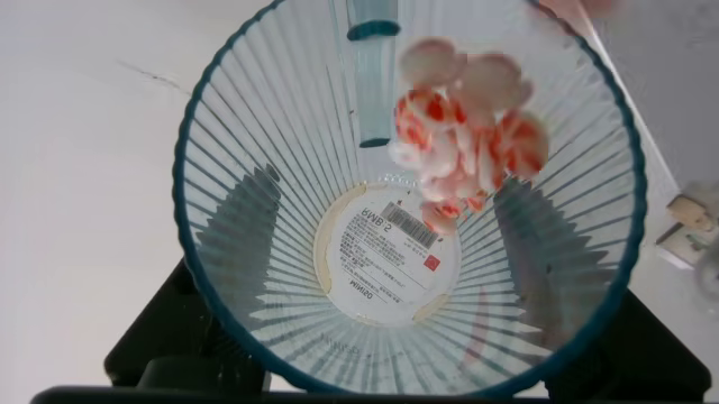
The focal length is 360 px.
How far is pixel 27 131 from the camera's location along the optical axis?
234 mm

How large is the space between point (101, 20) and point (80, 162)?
9.2 centimetres

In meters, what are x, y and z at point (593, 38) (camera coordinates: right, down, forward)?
(0.245, -0.165, 0.365)

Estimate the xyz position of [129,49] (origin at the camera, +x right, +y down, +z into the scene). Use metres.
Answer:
(-0.144, -0.097, 0.232)

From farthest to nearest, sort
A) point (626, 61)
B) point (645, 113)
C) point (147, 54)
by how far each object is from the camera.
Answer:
point (645, 113), point (626, 61), point (147, 54)

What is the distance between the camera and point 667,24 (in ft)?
0.91

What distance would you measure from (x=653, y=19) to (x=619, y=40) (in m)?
0.07

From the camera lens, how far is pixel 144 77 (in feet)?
0.77

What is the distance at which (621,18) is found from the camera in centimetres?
31.0

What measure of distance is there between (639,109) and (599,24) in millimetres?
177

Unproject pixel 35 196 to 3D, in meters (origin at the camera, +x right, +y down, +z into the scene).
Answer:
(-0.212, -0.003, 0.240)

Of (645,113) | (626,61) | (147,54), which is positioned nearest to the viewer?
(147,54)

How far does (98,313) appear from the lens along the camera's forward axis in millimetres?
255

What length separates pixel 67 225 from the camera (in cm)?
24.4

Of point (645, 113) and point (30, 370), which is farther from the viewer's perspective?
point (645, 113)

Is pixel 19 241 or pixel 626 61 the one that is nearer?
pixel 19 241

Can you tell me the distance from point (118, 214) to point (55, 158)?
0.05 meters

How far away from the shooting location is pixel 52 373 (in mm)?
254

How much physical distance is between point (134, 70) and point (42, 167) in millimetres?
90

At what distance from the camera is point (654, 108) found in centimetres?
42.7

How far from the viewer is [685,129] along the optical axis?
426 millimetres

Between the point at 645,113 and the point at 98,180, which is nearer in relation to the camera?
the point at 98,180
